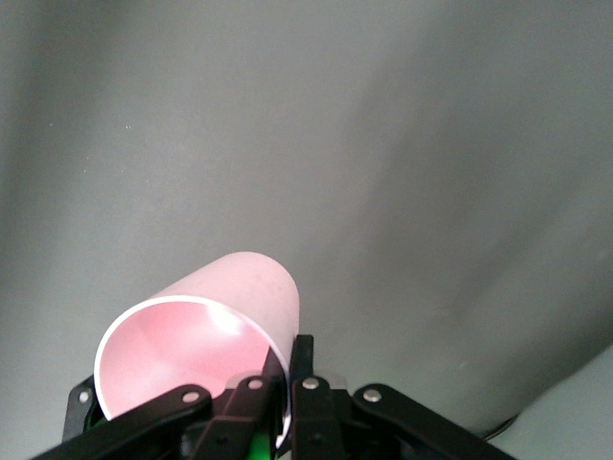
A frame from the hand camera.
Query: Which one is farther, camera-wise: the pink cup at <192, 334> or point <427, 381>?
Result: point <427, 381>
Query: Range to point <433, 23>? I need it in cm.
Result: approximately 47.5 centimeters
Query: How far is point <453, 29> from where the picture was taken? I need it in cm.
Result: approximately 47.8 centimeters
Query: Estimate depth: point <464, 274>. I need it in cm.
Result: approximately 64.9 centimeters
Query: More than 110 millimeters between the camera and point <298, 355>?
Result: yes
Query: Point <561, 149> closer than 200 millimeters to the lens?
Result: no
